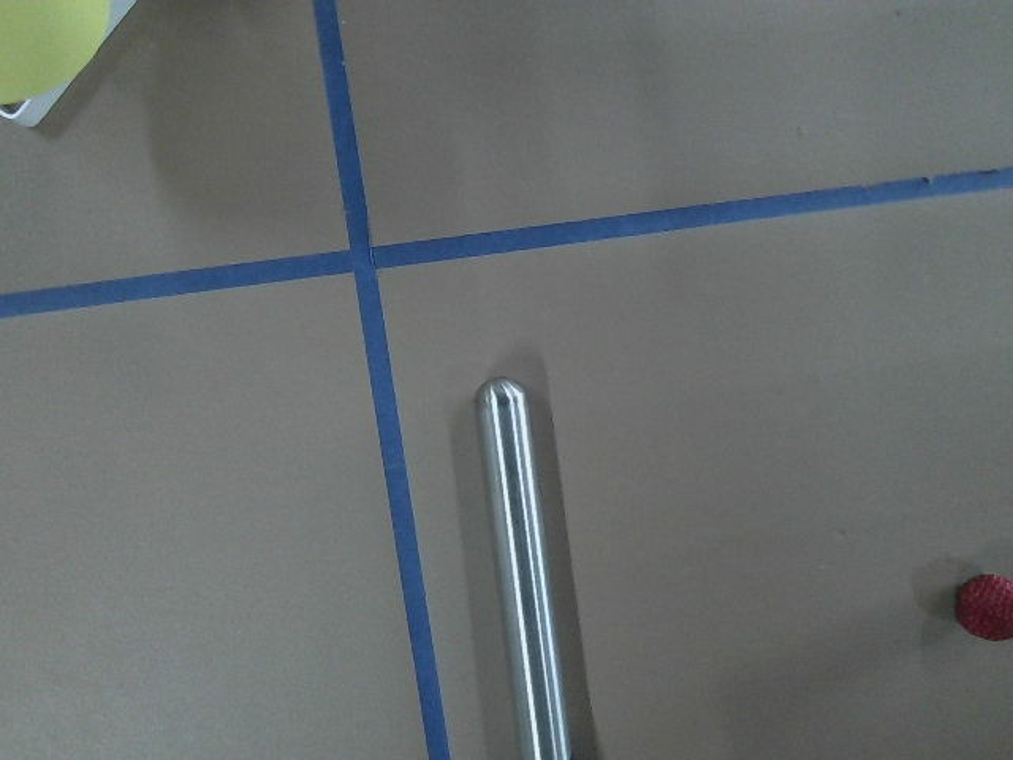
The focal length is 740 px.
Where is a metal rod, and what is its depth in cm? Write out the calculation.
Position in the image: (518, 531)
Opposite edges: (500, 573), (547, 567)
Apparent size = √((547 − 500)² + (573 − 567)²) = 47 px
Actual size ≈ 2.1 cm
Depth = focal length × actual size / apparent size = 740 × 2.1 / 47 = 33.1 cm
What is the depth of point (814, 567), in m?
0.353
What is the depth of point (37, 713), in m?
0.323
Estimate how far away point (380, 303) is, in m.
0.325
